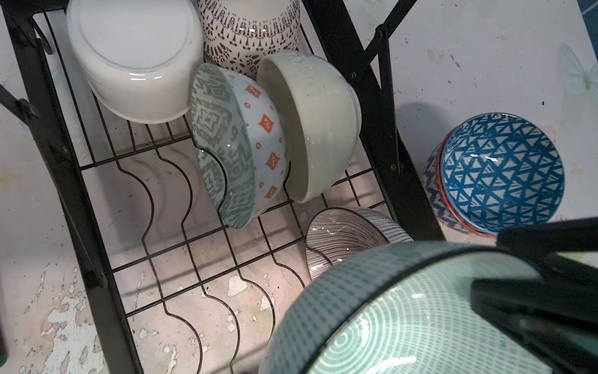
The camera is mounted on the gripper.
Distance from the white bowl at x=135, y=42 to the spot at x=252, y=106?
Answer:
11.5 cm
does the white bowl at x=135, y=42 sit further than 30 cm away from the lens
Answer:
No
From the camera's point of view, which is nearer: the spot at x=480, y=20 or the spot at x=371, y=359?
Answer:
The spot at x=371, y=359
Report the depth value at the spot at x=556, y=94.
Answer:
48.3 cm
